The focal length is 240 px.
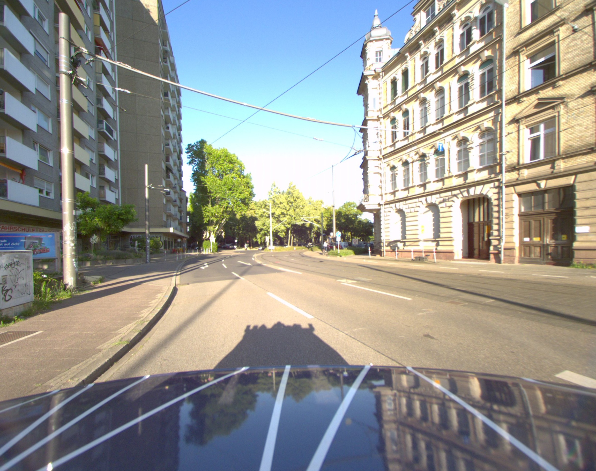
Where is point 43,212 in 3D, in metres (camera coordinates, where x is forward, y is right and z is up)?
(15.99, -18.05, 1.62)

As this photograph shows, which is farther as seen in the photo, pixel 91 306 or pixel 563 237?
pixel 563 237

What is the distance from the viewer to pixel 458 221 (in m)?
16.5

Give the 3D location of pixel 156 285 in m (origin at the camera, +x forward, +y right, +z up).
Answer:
(9.67, -6.04, -2.12)

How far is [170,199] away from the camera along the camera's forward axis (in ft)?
138

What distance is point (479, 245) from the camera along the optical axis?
16.1 meters

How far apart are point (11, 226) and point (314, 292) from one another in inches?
832

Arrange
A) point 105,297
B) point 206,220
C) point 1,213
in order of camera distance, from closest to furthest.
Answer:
point 105,297, point 1,213, point 206,220

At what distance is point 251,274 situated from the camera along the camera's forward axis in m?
12.7

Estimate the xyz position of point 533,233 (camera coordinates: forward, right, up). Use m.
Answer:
(13.08, 12.46, 0.09)

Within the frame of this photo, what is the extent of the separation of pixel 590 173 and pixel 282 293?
14736 mm

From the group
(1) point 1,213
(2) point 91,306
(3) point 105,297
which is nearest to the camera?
(2) point 91,306

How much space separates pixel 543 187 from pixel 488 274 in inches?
221

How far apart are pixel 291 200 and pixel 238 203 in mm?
15276

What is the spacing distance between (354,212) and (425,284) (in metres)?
71.3

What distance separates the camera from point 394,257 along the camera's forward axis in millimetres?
20830

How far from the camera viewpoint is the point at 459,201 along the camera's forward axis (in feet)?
53.4

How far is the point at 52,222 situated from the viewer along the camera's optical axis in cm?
1865

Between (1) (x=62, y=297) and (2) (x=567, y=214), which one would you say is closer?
(1) (x=62, y=297)

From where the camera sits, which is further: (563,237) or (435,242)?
(435,242)

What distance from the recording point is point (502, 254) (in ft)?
45.4

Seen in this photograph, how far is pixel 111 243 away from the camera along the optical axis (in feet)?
108

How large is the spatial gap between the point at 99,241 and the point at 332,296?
2099 centimetres
